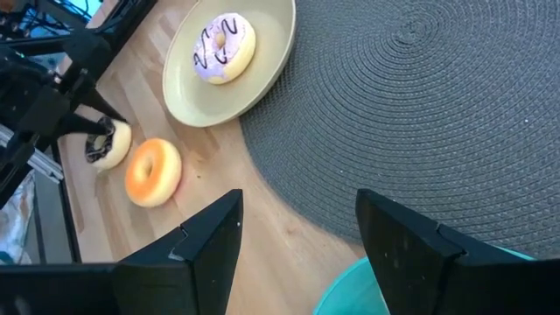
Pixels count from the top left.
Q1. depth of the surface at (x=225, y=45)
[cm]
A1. 31.2 cm

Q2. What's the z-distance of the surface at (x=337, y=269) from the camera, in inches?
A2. 8.7 in

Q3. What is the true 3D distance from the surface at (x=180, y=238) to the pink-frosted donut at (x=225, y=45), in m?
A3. 0.285 m

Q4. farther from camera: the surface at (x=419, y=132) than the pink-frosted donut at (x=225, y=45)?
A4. no

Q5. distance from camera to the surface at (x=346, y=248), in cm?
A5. 22.3 cm

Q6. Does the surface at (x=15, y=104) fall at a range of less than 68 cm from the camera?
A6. yes

